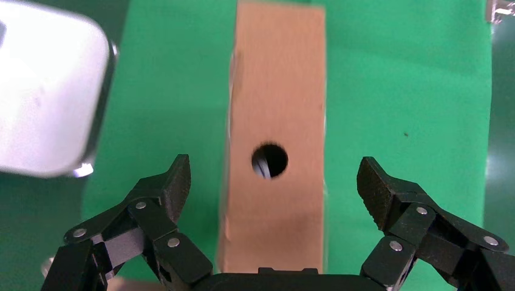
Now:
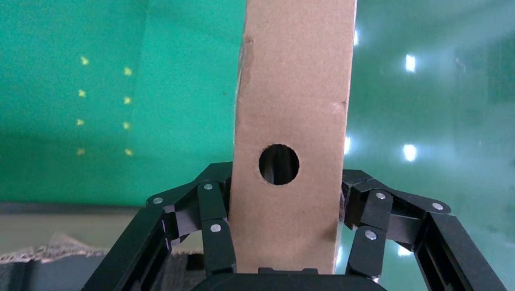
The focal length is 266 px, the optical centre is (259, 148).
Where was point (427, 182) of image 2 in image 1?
out of view
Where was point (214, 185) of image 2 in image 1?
on the gripper
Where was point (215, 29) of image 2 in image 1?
[388, 53]
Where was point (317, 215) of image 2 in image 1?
moved
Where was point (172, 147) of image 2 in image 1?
[336, 220]
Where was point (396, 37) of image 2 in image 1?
out of view
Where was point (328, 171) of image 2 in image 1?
moved
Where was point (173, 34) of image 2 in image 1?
[334, 68]
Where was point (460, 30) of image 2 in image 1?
out of view
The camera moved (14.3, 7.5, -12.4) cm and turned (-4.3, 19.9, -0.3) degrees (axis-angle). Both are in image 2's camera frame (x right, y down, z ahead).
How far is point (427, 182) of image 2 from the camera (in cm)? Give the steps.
Same point in image 1: out of view, so can't triangulate
Estimated depth ≈ 80.7 cm
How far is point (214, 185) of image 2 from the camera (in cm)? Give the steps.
Same point in image 1: it moves with the camera, so can't triangulate
Estimated depth ≈ 11.8 cm
